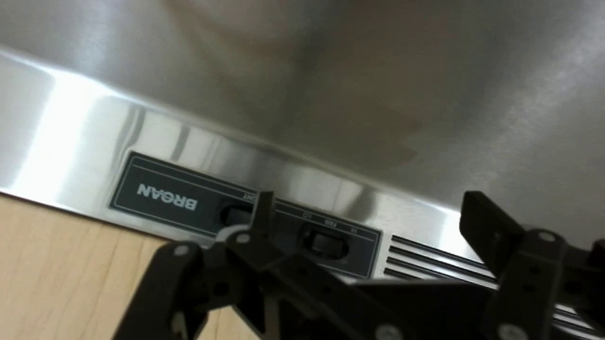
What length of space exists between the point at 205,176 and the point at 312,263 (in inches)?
4.17

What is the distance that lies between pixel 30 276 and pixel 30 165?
5.2cm

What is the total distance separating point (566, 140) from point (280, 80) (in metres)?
0.122

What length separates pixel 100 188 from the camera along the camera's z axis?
172mm

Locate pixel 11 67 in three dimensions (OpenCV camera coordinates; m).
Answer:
(-0.144, -0.051, 0.170)

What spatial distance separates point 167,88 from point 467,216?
0.153 meters

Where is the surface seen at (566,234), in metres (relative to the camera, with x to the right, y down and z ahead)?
(0.162, 0.040, 0.215)

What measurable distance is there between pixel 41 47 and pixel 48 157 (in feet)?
0.169

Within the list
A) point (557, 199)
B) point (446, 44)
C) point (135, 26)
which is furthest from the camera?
point (557, 199)

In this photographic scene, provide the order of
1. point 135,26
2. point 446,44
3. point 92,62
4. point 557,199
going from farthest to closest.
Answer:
point 557,199 → point 92,62 → point 135,26 → point 446,44

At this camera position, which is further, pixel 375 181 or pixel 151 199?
pixel 375 181

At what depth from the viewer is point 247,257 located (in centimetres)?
10.6

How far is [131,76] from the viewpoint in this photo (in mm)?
168

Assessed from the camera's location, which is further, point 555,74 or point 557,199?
point 557,199

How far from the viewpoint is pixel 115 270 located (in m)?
0.170

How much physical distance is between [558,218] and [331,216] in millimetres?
132

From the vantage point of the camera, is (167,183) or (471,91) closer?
(471,91)

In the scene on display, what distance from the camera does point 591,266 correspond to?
4.34 inches

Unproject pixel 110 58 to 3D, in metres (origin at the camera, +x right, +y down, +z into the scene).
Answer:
(-0.089, -0.052, 0.160)

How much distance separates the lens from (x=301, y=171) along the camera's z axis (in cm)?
19.6

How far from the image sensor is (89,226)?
0.170m

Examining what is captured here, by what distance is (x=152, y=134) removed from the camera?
180 millimetres

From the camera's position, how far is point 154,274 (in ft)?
0.320
